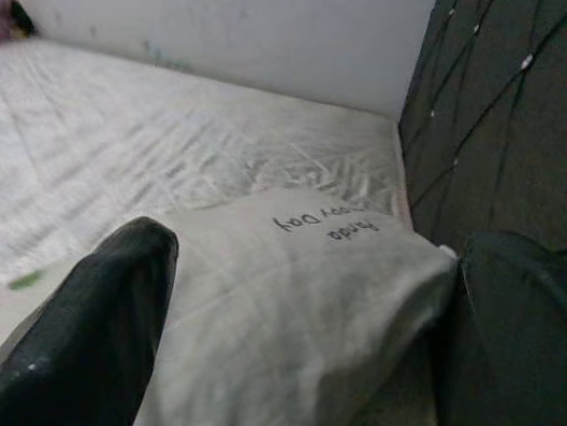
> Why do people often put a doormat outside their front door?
To wipe dirt off shoes.
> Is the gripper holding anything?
The gripper's jaws are open around part of the pillow, but they don't clearly grip it.
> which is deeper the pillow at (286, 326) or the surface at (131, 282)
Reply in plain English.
My answer is the pillow at (286, 326).
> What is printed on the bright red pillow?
The pillow is white or light grey, not bright red, and its printed text includes "Panda" and "Day".
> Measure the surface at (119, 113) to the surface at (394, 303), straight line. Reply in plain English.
About 86.8 cm, straight-line.
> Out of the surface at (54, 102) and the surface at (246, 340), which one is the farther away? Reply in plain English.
The surface at (54, 102) is deeper.
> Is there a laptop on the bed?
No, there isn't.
